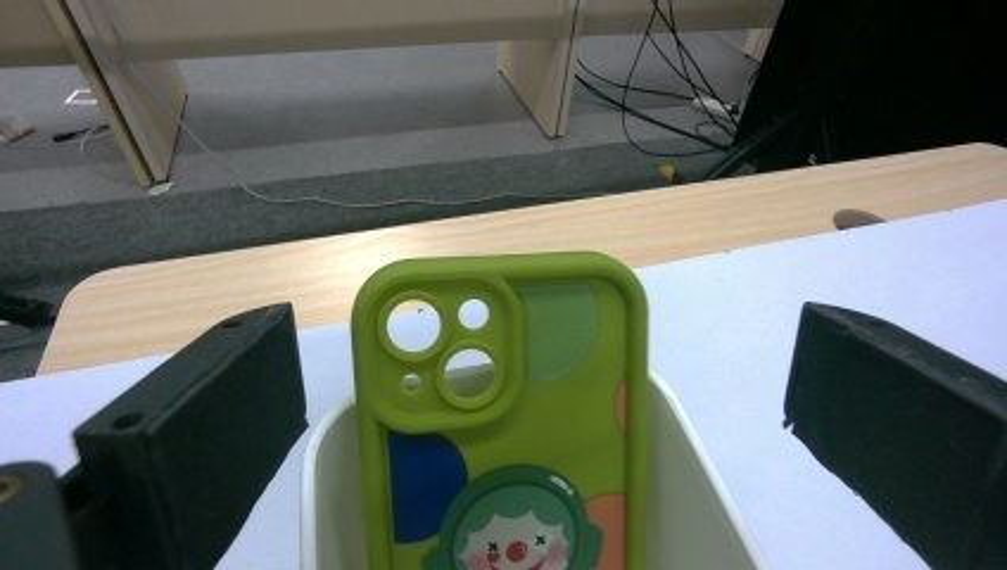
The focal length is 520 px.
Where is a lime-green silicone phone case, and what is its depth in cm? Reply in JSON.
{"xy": [502, 338], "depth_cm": 13.0}
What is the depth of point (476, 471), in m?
0.135
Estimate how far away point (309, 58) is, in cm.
201.6
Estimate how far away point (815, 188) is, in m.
0.437
